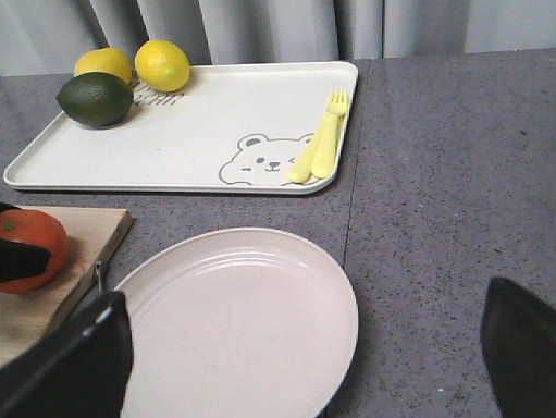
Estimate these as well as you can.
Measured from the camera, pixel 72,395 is 0.09 m away.
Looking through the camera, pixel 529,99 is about 0.59 m away.
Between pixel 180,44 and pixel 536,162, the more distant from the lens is pixel 180,44.
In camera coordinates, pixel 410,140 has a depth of 0.56 m.
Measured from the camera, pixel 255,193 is 0.54 m away.
